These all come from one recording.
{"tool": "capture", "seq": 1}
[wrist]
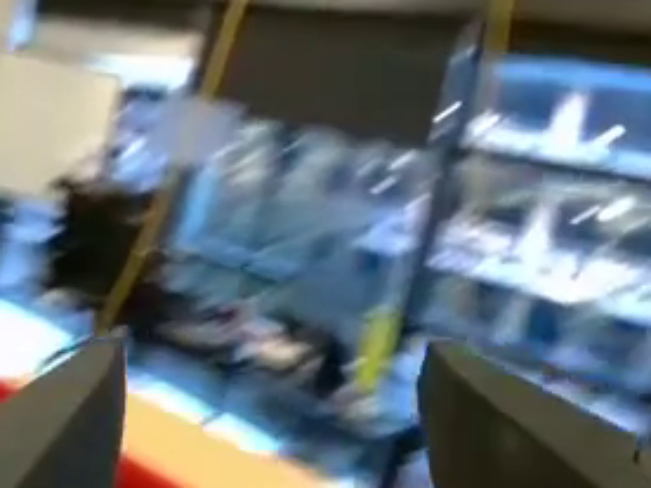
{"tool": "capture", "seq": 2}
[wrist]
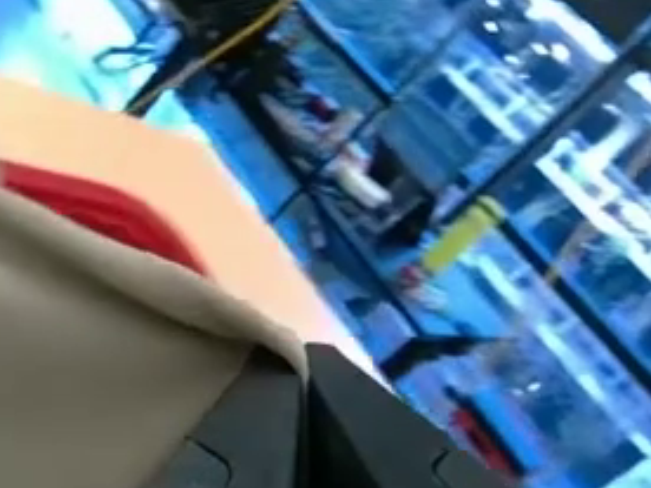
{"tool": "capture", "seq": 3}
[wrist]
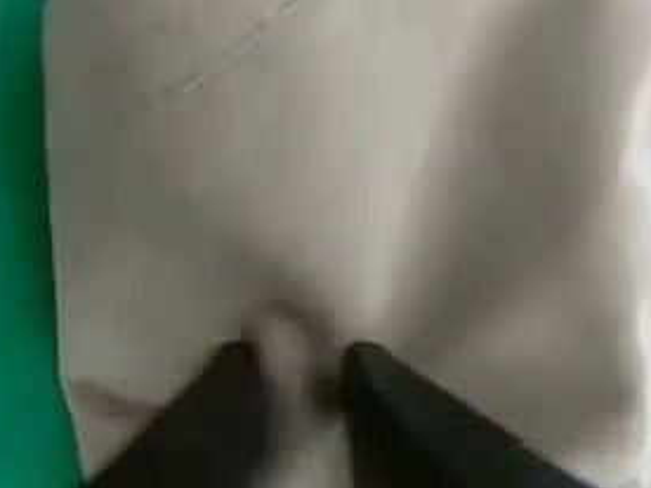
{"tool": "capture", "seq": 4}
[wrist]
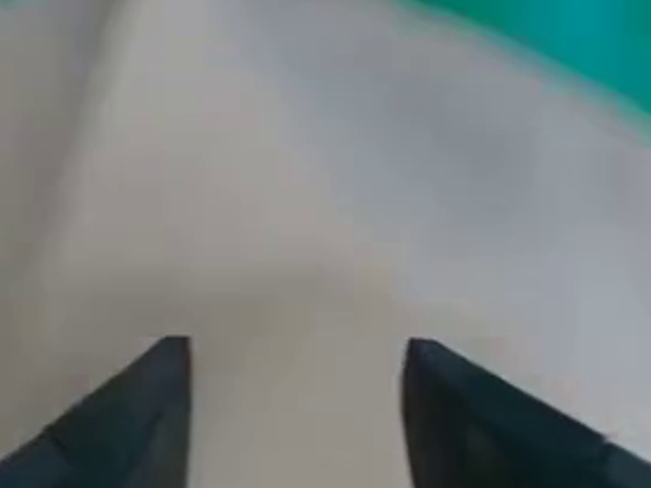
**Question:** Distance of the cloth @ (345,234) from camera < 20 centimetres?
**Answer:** No.

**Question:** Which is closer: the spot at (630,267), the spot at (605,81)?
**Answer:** The spot at (630,267).

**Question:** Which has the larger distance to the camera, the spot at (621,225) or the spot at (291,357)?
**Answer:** The spot at (621,225).

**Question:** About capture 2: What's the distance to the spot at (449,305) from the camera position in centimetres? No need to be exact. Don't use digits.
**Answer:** Two hundred centimetres.

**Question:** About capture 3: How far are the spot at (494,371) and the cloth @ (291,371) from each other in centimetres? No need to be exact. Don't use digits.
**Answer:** Four centimetres.

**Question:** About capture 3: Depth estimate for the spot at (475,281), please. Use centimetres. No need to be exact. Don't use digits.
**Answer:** Fourteen centimetres.

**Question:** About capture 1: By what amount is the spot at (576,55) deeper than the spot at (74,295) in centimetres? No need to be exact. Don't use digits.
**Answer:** Eighty-three centimetres.

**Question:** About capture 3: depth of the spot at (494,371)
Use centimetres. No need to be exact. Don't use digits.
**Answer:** Fourteen centimetres.

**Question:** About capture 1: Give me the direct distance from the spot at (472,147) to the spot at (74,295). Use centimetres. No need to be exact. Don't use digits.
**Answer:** One hundred eighty-three centimetres.

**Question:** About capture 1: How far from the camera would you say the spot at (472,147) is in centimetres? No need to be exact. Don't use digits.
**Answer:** Three hundred thirty-eight centimetres.

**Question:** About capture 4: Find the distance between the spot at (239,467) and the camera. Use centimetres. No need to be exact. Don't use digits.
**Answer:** Twenty centimetres.

